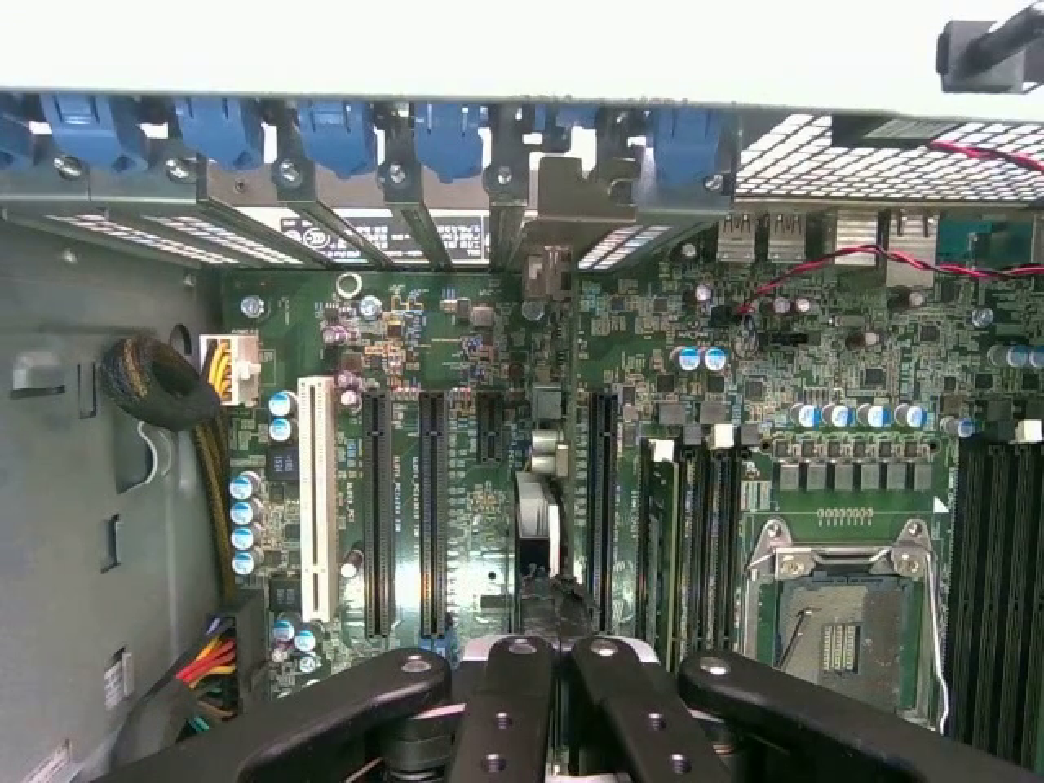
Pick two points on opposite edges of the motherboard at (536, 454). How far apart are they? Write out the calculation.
Actual span ~ 27.3 cm
Edges: (233, 440), (956, 474)
Apparent span = sqrt((956 - 233)**2 + (474 - 440)**2) = 724 px
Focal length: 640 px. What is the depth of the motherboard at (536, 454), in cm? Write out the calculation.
Depth = focal length * actual span / apparent span = 640 * 27.3 / 724 = 24.1 cm
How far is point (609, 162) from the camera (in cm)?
12.2
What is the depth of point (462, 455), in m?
0.236
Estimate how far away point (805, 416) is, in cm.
23.3
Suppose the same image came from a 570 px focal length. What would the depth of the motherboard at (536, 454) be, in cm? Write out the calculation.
Depth = focal length * actual span / apparent span = 570 * 27.3 / 724 = 21.5 cm
